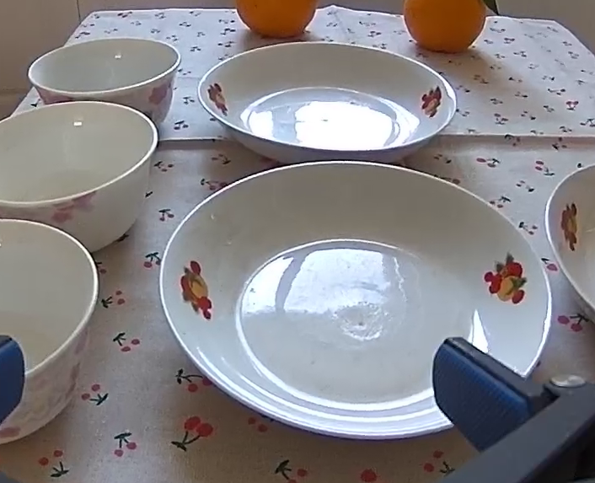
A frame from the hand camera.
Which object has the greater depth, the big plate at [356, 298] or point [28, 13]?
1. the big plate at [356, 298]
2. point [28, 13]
2.
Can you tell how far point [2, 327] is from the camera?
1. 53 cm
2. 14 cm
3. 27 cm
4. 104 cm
3.
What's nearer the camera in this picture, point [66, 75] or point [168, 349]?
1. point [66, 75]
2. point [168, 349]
2.
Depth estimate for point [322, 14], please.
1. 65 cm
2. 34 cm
1.
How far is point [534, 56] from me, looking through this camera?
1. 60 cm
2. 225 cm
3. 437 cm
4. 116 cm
1.
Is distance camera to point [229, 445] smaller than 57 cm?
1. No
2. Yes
2.
